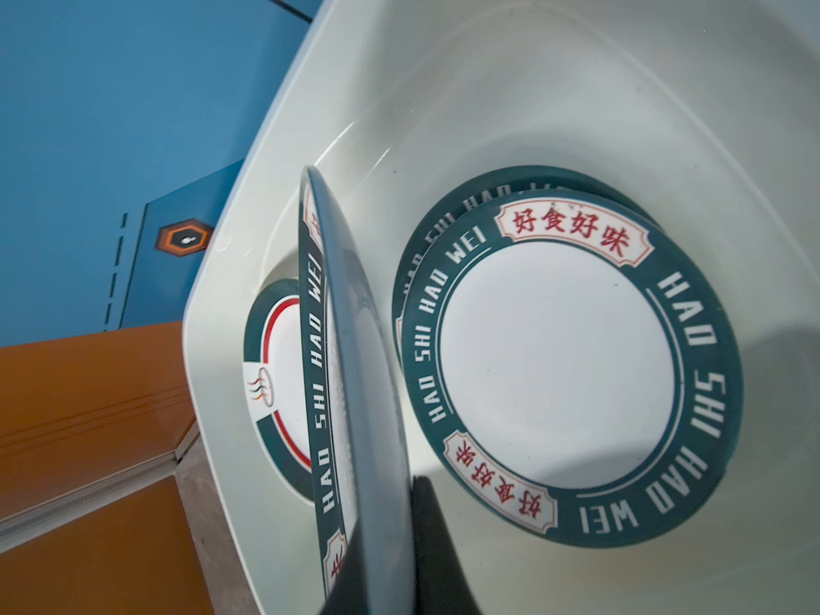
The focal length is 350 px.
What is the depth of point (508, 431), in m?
0.215
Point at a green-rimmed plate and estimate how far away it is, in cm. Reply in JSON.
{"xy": [500, 182], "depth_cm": 19.5}
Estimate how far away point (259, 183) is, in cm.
25.6
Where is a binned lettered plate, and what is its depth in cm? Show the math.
Position in the image: (572, 370)
Endpoints: (459, 481), (685, 255)
Apparent span = √((685 - 459)² + (481 - 255)²) = 320 px
Physical span ≈ 17.4 cm
Depth = focal length · physical span / apparent span = 350 · 17.4 / 320 = 19.0 cm
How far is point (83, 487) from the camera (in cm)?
69.9
